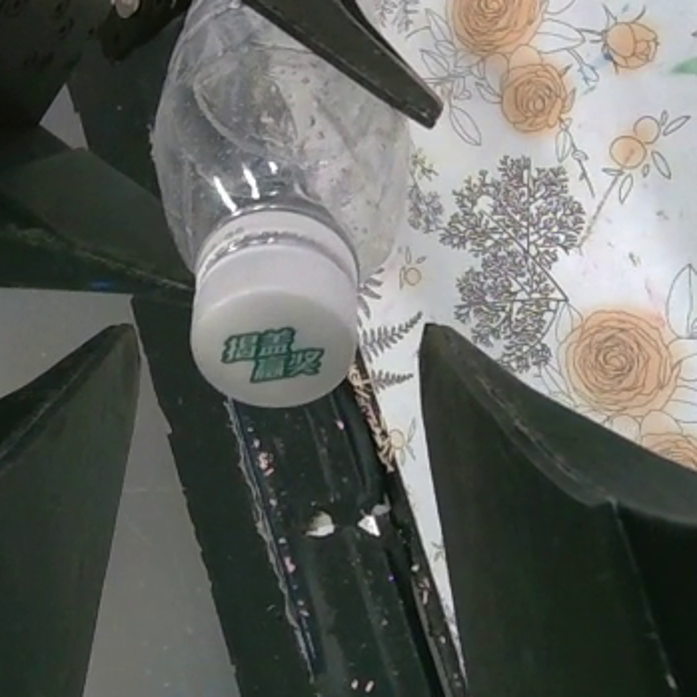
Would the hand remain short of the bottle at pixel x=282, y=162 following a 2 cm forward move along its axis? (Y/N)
Y
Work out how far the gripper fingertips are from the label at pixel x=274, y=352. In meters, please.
0.011 m
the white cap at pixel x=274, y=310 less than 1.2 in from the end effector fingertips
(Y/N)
Y
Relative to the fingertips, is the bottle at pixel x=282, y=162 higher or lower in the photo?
higher
